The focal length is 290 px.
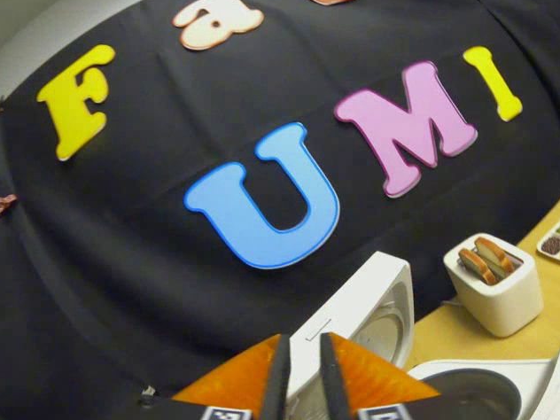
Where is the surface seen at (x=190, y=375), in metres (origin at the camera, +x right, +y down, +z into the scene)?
(-0.262, 0.532, 0.649)

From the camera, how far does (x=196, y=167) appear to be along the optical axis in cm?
62.4

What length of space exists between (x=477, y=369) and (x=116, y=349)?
821 millimetres

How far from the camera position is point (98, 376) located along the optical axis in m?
0.51

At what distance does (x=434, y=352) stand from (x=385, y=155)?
53.8cm

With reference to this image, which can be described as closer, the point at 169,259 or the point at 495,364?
the point at 495,364

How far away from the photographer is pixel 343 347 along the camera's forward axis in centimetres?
11.6

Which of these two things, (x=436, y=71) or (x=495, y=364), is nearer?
(x=495, y=364)

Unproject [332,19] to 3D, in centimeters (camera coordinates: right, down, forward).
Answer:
(13.6, -59.5, 60.6)

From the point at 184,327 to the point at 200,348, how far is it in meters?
0.08

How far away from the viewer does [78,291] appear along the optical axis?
60.7 cm

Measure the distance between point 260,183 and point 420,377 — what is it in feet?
1.76

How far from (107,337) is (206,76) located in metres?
0.82

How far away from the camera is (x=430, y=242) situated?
0.66 meters

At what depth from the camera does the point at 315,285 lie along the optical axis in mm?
652

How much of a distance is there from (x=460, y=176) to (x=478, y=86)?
352 mm

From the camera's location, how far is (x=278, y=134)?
62.6 centimetres

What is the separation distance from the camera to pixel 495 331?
384mm

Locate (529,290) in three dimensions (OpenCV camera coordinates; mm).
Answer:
(433, 165, 333)

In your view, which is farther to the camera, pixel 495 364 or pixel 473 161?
pixel 473 161

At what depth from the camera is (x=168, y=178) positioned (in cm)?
62.2
